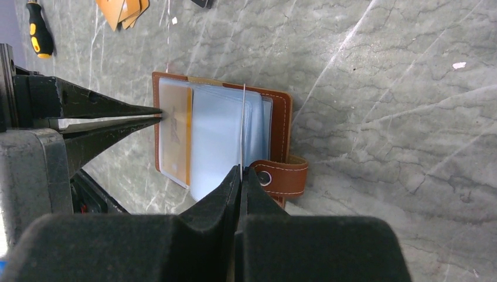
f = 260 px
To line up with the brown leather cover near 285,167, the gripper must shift right.
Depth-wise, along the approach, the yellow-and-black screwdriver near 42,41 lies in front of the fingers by 28.7 cm.
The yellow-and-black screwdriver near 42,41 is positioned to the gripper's left.
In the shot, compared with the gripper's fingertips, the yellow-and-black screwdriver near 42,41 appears higher.
